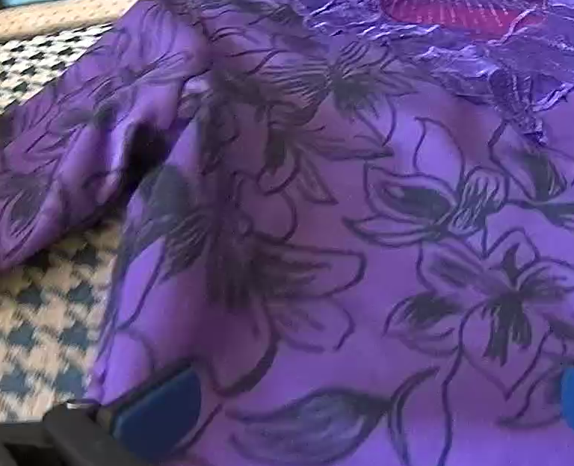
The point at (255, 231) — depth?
23.5 cm
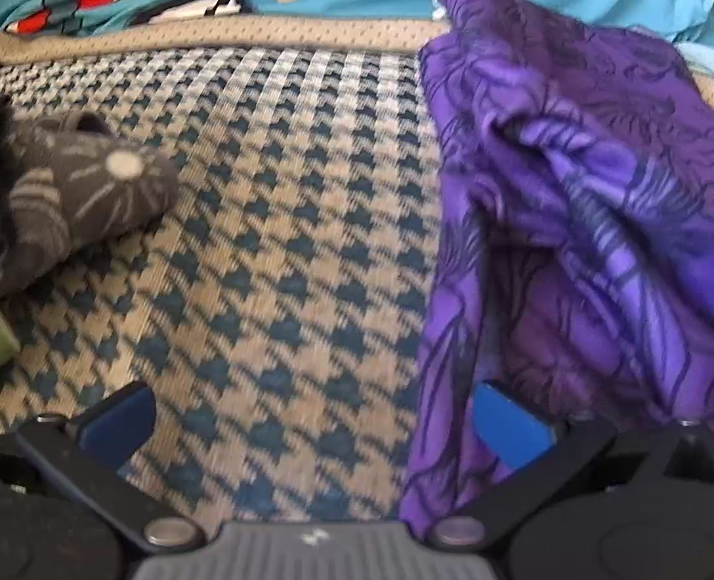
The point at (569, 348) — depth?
18.3 cm
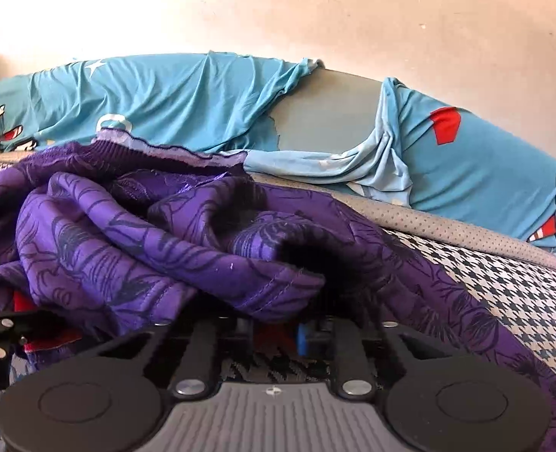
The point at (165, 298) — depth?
10.5 cm
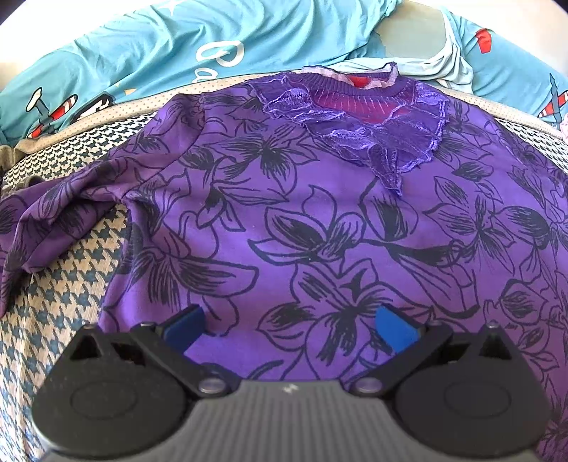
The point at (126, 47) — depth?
27.0 cm
